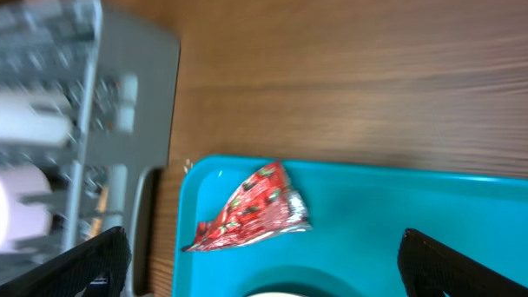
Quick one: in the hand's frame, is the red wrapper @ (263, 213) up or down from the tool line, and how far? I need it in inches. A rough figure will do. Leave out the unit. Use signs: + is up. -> -4
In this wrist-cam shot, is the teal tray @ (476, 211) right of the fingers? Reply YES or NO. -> YES
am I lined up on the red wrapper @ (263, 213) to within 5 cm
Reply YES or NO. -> NO
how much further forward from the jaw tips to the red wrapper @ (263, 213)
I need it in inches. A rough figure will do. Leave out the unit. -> 5
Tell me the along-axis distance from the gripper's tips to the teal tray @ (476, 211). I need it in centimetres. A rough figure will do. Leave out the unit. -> 10
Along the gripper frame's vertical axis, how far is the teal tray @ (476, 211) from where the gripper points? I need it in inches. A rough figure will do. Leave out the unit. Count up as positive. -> -3
